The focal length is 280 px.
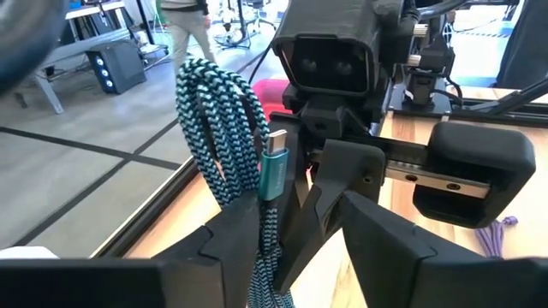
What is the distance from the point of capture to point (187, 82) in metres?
0.096

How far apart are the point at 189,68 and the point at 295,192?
89 millimetres

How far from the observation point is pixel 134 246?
1.257ft

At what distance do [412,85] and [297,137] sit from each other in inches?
20.76

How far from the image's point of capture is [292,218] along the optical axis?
158 mm

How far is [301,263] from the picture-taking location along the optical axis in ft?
0.465

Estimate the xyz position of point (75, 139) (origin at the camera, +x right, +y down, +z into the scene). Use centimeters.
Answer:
(-169.9, -14.4, 233.1)

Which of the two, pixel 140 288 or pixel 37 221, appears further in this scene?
pixel 37 221

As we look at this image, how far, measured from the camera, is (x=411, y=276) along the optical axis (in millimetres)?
61

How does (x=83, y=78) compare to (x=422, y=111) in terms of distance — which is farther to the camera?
(x=83, y=78)

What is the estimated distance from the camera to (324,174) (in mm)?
151

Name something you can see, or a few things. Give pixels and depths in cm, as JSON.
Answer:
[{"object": "metal-tipped plug", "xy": [276, 162], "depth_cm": 10.4}]

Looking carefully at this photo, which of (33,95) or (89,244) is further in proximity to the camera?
(33,95)

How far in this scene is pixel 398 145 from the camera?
148 millimetres

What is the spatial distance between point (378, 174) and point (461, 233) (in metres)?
0.296

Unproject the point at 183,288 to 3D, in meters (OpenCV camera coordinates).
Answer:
(-0.014, 0.019, 0.041)

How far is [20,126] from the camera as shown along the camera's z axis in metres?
2.580

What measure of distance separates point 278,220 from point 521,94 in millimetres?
603
